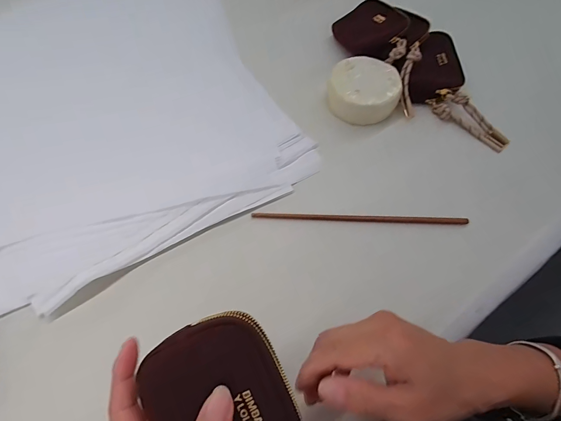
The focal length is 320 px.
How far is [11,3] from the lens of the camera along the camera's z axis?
0.625 metres

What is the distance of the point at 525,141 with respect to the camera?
2.002 feet

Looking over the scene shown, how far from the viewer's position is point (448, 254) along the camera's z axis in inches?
14.72

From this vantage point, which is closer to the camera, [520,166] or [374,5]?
[374,5]

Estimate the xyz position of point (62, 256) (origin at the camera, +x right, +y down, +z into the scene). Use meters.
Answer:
(-0.220, 0.047, 0.329)

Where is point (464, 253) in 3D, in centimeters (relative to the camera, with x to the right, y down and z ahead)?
(21.0, 5.0, 37.2)

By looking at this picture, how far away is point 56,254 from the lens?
1.076ft

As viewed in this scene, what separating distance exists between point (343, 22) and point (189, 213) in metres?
0.395

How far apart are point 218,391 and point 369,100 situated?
14.35 inches

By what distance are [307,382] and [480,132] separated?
390 millimetres

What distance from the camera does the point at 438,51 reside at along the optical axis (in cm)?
47.4

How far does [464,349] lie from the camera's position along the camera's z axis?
0.241 metres

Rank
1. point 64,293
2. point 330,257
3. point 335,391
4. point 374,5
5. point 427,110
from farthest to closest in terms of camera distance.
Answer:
point 374,5
point 427,110
point 330,257
point 64,293
point 335,391

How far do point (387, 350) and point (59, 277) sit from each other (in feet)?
1.036

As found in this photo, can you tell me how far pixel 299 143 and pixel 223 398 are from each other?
30.7 centimetres

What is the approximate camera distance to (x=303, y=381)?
228 mm

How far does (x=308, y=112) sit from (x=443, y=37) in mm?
238

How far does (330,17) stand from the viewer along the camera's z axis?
1.741 ft

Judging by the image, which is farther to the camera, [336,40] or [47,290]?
[336,40]

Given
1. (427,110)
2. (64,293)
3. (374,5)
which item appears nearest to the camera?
(64,293)

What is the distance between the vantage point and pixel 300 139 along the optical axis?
0.423 meters

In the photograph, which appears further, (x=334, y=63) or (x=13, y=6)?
(x=13, y=6)

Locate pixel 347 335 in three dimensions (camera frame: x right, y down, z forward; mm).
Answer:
(45, 85, 220)
